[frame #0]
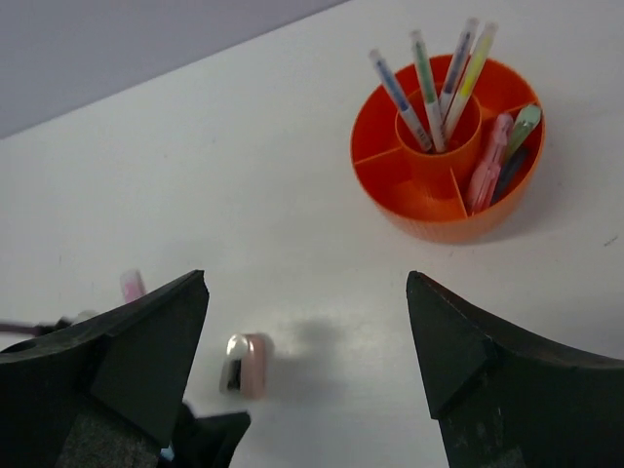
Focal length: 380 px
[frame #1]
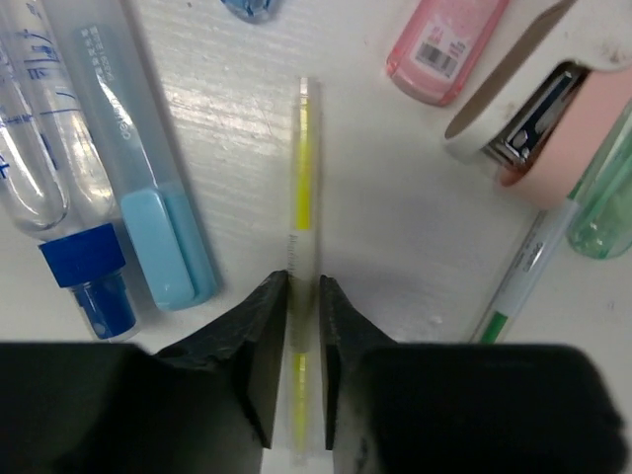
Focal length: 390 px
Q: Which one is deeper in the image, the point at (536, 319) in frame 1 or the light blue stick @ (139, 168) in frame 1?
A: The point at (536, 319) in frame 1 is further.
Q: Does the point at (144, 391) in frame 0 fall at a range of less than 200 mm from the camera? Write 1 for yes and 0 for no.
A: 1
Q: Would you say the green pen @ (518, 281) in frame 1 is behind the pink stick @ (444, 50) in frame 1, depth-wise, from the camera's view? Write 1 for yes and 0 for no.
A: 1
